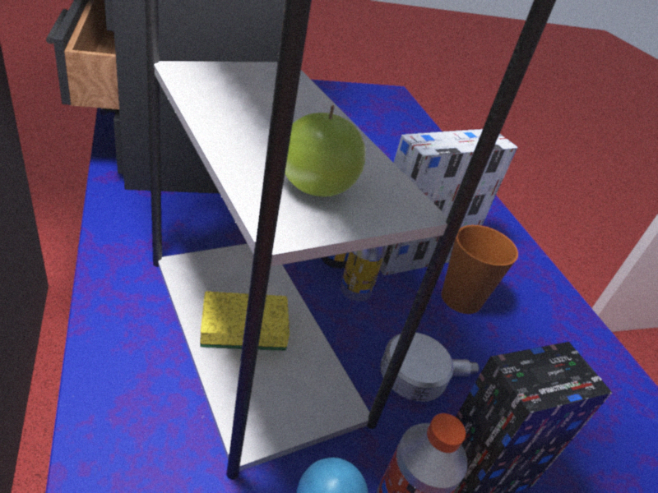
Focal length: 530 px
<question>How far does the camera sit from the surface at column 367, row 254?</question>
<answer>700 mm.</answer>
<question>Say whether the cup near column 473, row 272 is located less than 500 mm from the camera that shot this.</question>
<answer>No.</answer>
<question>How far into the scene is the sponge near column 232, row 317, counting from the camera?</question>
<answer>632 mm.</answer>
<question>If I'm looking through this camera, how far away is the surface at column 303, row 356?</question>
<answer>645 mm.</answer>
